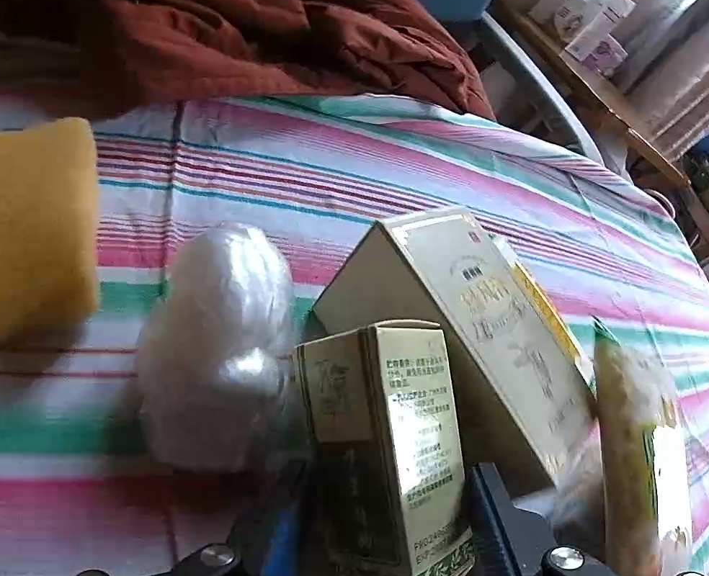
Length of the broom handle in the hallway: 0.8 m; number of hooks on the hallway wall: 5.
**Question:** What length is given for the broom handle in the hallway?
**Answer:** 0.8 m

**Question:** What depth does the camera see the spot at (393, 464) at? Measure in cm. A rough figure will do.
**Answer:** 9 centimeters

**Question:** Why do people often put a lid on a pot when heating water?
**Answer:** A lid traps heat, so the water boils sooner.

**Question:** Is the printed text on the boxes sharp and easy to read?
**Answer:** No, it's rather blurry

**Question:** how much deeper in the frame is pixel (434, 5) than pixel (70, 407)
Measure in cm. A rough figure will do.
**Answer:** 60 centimeters

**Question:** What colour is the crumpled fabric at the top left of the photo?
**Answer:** Reddish brown

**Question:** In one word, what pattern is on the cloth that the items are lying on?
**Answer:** Striped

